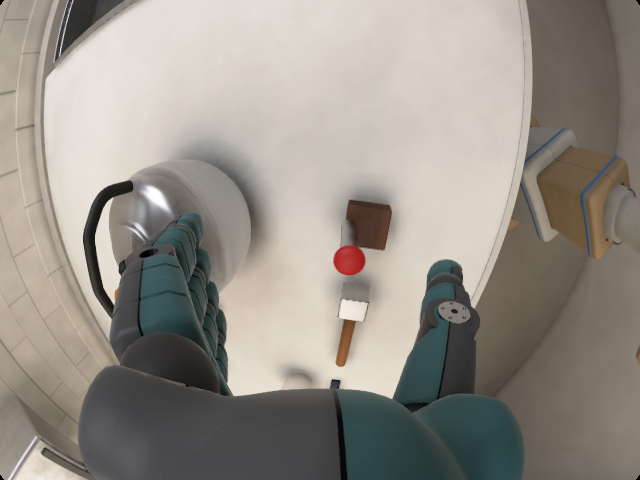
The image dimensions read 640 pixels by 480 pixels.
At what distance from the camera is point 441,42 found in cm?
21.4

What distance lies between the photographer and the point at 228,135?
323mm

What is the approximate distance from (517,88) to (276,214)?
1.395ft

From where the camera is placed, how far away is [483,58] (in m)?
0.21

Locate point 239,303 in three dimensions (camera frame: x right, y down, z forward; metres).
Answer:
(-0.165, 0.131, 0.461)

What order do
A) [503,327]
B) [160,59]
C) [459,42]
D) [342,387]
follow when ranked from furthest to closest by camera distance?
[503,327] → [342,387] → [160,59] → [459,42]

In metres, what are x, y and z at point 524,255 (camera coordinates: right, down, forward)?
(1.338, 0.101, 1.161)

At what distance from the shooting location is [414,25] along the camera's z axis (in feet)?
0.69

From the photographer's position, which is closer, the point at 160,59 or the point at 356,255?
the point at 356,255

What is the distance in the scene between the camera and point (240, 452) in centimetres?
1.9

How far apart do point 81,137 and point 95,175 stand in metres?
0.13

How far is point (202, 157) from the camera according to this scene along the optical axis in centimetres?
34.4

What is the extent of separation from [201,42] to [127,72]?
205mm

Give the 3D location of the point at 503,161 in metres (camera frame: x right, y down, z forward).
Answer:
(0.268, -0.115, 0.264)

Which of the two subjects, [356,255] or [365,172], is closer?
[356,255]

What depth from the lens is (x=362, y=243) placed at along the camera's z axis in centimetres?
32.6

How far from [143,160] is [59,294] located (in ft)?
3.19

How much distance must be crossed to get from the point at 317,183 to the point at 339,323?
0.862 feet

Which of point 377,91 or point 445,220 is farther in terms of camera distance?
point 445,220

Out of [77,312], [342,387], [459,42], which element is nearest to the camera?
[459,42]

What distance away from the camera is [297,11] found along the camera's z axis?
0.23 m

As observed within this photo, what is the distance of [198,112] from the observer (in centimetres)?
31.2

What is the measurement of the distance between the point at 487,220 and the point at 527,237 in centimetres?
132.8
